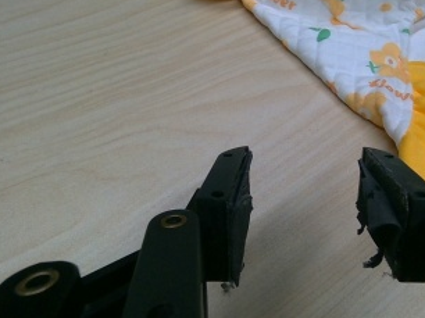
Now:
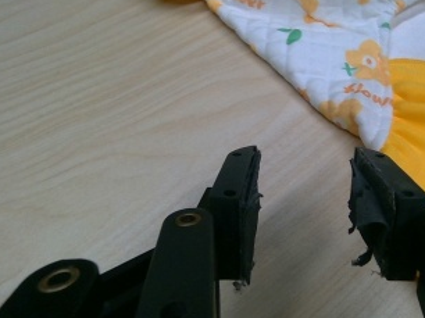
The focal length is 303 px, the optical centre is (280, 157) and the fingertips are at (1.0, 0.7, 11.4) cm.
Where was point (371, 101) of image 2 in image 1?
[393, 95]
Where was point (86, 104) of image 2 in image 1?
[132, 83]
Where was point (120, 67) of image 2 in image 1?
[162, 52]
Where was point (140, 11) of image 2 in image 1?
[180, 5]
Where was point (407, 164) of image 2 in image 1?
out of view
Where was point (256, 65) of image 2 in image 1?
[287, 59]
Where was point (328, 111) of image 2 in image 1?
[354, 102]
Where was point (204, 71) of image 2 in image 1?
[240, 61]
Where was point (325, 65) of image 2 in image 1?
[351, 62]
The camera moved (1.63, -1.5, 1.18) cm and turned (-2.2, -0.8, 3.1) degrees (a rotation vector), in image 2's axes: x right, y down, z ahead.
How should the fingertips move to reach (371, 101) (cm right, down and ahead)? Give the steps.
In image 1: (393, 95)
Lens distortion: small
Corrected for the turn = (393, 95) rotated by (2.2, 0.8, -3.1) degrees = (395, 76)
Shift in y = 76 - 101 = -25 px
Pixels from centre = 76 - 157 = -81 px
Depth = (focal length * move down - pixels from centre * move ahead) / shift = (303 * (-1.5) - (-81) * 1.18) / (-25) = (-454.5 - (-95.58)) / (-25) = -358.92 / (-25) = 14.4 cm
Right of the camera = (x - centre x) * depth / focal length = (371 - 280) * 14.4 / 303 = 4.3 cm
Down from the camera = (y - centre y) * depth / focal length = (101 - 157) * 14.4 / 303 = -2.7 cm
From the fingertips = (right, down, depth) - fingertips = (4.3, -2.7, 14.4) - (1.0, 0.7, 11.4) = (3.3, -3.4, 3.0) cm
Would closing now pinch that exact spot? no
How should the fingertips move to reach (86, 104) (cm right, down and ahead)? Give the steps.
In image 1: (132, 83)
Lens distortion: small
Corrected for the turn = (132, 83) rotated by (2.2, 0.8, -3.1) degrees = (132, 79)
Shift in x = 132 - 86 = 46 px
Pixels from centre = 132 - 280 = -148 px
Depth = (focal length * move right - pixels from centre * move ahead) / shift = (303 * 1.63 - (-148) * 1.18) / 46 = (493.89 - (-174.64)) / 46 = 668.53 / 46 = 14.5 cm
Right of the camera = (x - centre x) * depth / focal length = (86 - 280) * 14.5 / 303 = -9.3 cm
Down from the camera = (y - centre y) * depth / focal length = (104 - 157) * 14.5 / 303 = -2.5 cm
From the fingertips = (right, down, depth) - fingertips = (-9.3, -2.5, 14.5) - (1.0, 0.7, 11.4) = (-10.3, -3.2, 3.1) cm
Would closing now pinch that exact spot? no
